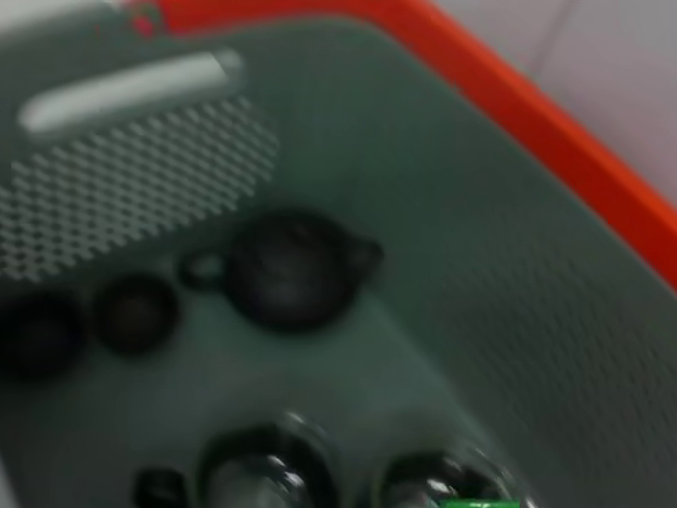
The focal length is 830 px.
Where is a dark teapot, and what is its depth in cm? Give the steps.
Pixel: (290, 269)
Edge pixels: (252, 319), (305, 212)
Apparent size = √((305 − 252)² + (319 − 212)²) = 119 px
Real size ≈ 6.8 cm
Distance from the camera = focal length × real size ÷ apparent size = 830 × 6.8 ÷ 119 = 47.4 cm
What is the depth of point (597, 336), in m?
0.384
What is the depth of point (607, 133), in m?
0.425
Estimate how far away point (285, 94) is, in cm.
44.5
